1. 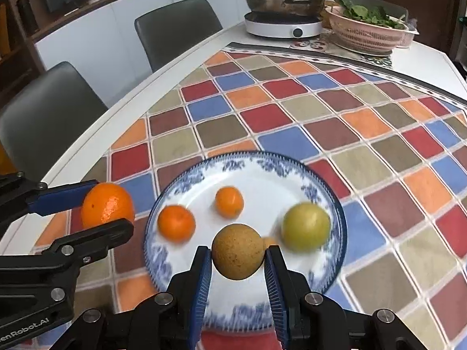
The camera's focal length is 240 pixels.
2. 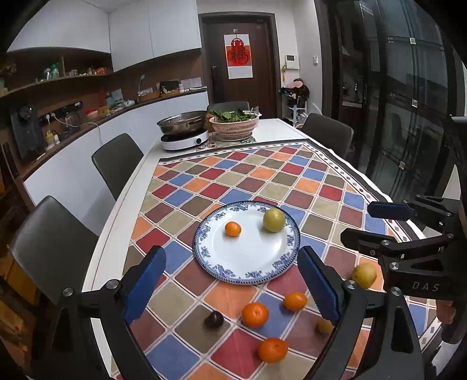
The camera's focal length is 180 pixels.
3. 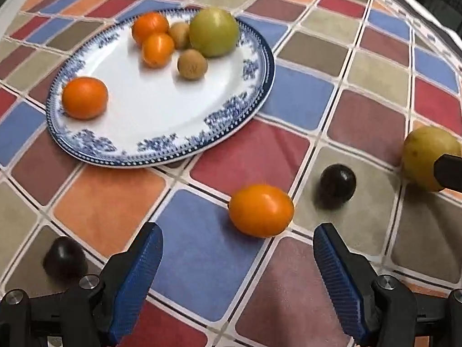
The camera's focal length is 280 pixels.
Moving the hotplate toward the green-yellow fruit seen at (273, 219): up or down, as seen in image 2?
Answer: Down.
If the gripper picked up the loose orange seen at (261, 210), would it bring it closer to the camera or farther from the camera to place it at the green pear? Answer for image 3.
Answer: Farther.
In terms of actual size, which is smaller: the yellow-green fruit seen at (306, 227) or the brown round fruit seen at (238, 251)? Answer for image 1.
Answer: The brown round fruit.
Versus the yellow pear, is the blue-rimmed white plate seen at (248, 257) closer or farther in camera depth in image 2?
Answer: Farther.
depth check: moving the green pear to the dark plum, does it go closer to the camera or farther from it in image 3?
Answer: Closer.
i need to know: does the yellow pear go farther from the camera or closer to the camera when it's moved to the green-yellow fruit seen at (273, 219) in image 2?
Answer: Farther.
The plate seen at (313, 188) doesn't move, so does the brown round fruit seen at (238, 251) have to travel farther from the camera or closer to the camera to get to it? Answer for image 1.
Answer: Farther.
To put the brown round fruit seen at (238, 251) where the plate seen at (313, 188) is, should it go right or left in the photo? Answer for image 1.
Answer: Right.
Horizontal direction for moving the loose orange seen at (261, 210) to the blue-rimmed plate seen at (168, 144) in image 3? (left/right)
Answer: Left.
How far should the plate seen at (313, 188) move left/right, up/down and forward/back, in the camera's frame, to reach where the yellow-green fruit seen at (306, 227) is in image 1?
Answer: 1.0 in left, 1.4 in down, 2.3 in back.
